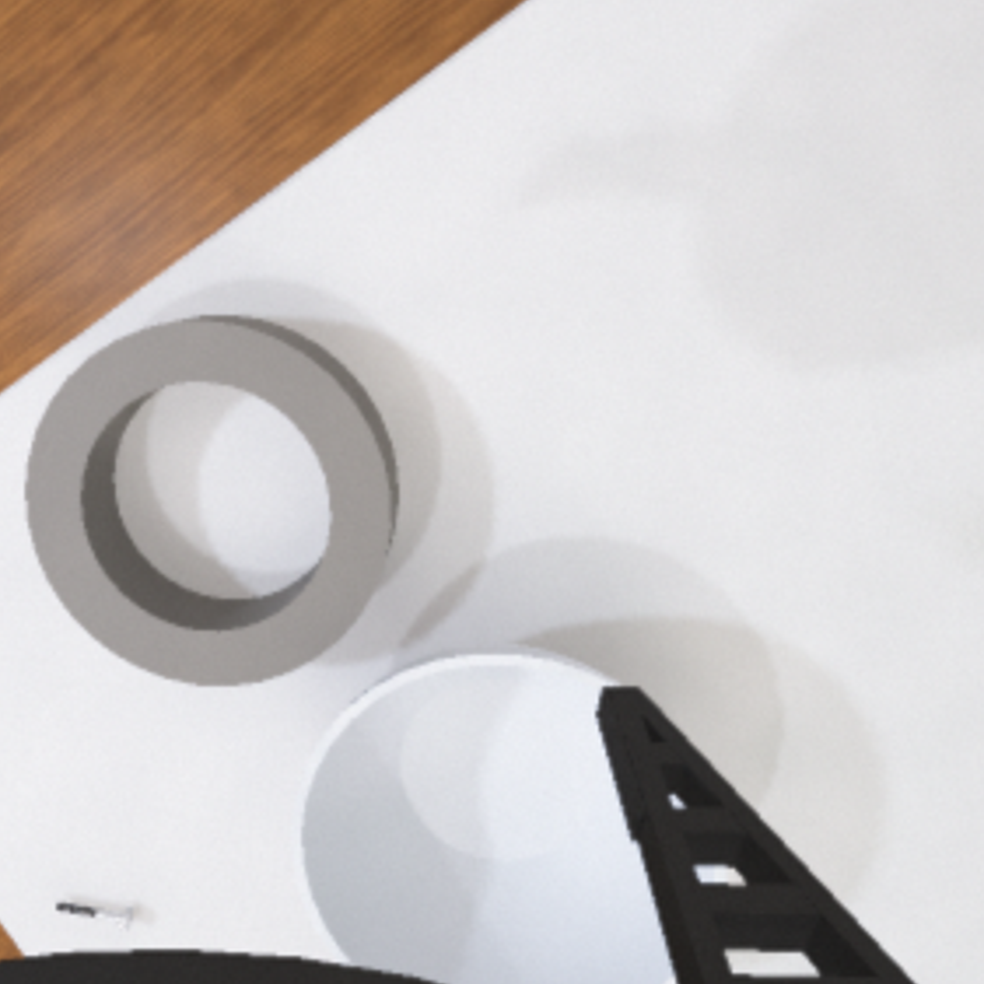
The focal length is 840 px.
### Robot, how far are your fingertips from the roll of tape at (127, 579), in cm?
About 15.9 cm.

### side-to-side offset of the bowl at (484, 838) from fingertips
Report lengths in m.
Right: 0.049 m.

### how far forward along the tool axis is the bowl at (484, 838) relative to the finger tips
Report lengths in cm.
About 8.8 cm.

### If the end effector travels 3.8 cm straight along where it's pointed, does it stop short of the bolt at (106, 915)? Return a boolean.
True

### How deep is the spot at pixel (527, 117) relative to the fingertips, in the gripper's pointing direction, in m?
About 0.168 m.

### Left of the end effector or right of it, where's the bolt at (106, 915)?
Left.

